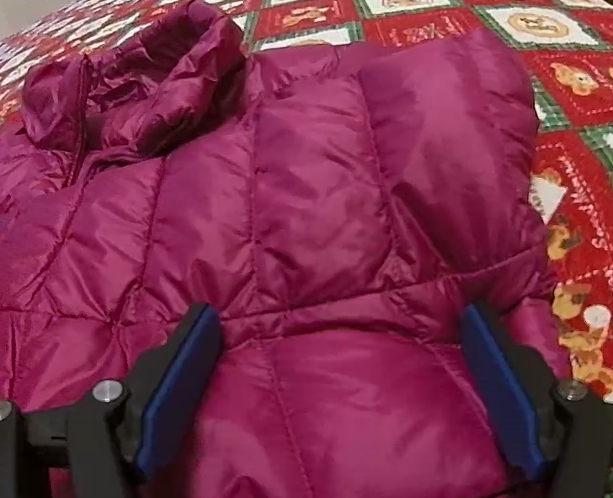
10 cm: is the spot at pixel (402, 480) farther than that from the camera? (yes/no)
no

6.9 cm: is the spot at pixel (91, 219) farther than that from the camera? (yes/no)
yes

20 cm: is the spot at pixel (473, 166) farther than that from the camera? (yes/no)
no

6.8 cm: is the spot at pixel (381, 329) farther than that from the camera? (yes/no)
yes

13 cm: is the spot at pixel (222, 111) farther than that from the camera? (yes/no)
yes

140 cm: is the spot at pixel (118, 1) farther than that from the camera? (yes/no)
no

